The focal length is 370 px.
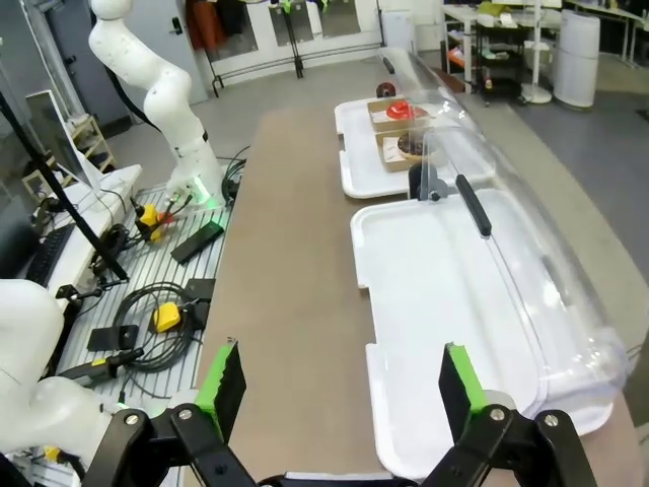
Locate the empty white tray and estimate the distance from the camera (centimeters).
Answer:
(436, 294), 52.9 centimeters

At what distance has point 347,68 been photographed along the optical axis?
3.785 metres

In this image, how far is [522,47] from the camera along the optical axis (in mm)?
2546

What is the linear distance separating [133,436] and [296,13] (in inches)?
174.22

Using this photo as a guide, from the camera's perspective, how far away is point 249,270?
2.116 feet

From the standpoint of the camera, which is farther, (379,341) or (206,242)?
(206,242)

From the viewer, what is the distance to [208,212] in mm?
1048

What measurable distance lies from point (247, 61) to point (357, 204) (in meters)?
3.946

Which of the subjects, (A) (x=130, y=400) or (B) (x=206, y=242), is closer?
(A) (x=130, y=400)

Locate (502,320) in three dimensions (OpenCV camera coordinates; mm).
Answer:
(250, 96, 475)

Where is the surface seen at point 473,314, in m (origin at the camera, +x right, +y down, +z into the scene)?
(0.211, 0.088, 0.493)

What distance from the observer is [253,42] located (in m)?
3.718

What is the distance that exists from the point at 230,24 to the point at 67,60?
2.049m

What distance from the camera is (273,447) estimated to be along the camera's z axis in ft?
1.378

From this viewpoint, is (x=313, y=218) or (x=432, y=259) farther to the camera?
(x=313, y=218)

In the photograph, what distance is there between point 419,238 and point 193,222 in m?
0.690

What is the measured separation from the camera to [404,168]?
2.438 ft

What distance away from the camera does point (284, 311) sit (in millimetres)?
568
